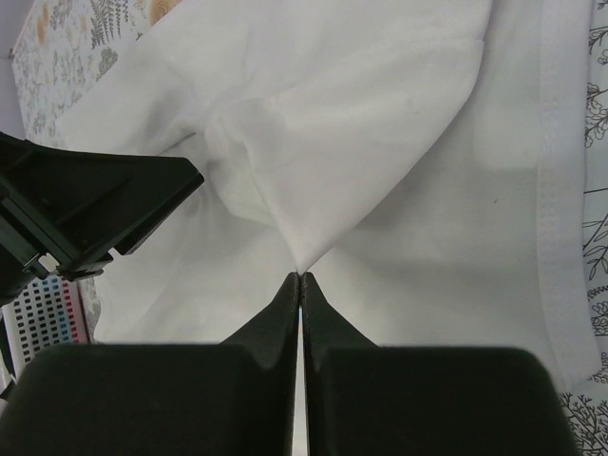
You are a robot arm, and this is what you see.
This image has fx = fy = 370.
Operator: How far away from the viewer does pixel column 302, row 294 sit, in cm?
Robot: Roughly 11.8 cm.
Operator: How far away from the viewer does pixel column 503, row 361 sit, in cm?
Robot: Roughly 3.3 cm.
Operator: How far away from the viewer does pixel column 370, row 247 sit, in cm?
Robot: Roughly 20.0 cm.
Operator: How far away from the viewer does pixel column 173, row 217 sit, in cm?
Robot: Roughly 34.8 cm.
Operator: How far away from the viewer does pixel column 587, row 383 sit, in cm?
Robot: Roughly 14.1 cm.
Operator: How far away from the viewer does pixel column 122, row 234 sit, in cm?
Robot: Roughly 20.9 cm.
